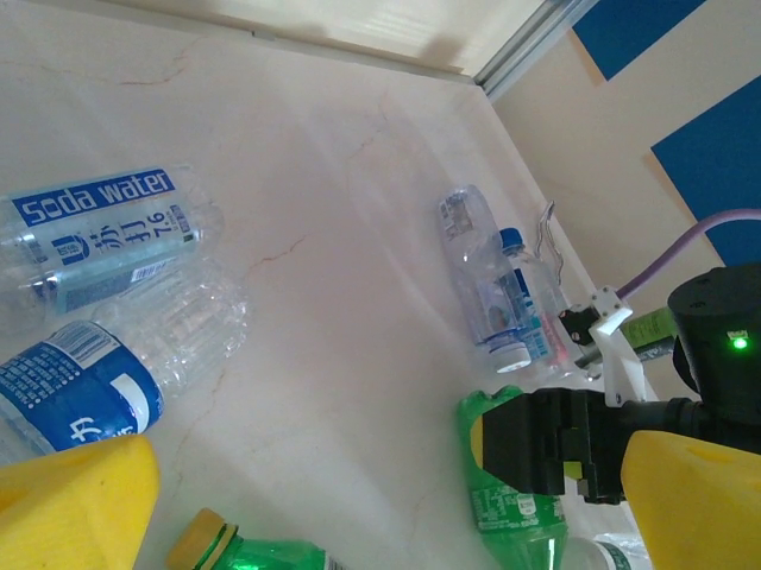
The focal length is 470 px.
Which is nearer the gripper, the label @ x=83, y=391 or the green bottle @ x=521, y=527? Answer in a sentence.
Answer: Of the two candidates, the green bottle @ x=521, y=527 and the label @ x=83, y=391, the one nearest the TCP is the label.
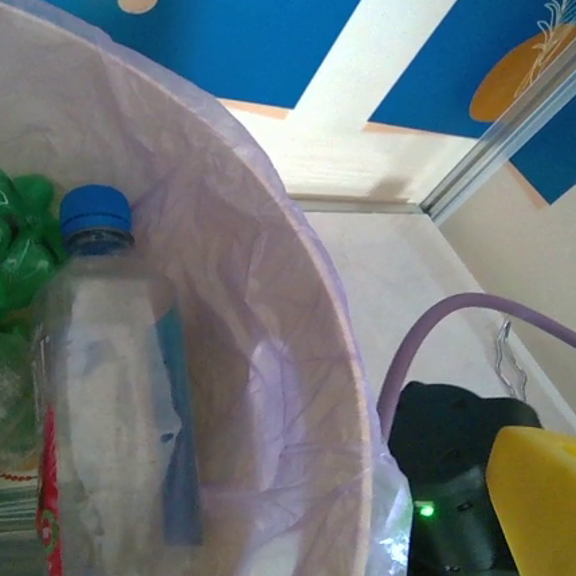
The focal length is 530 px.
Which is nearer the gripper, the blue cap or the bottle @ x=121, y=489? Answer in a sentence.
Answer: Of the two candidates, the bottle @ x=121, y=489 and the blue cap, the one nearest the TCP is the bottle.
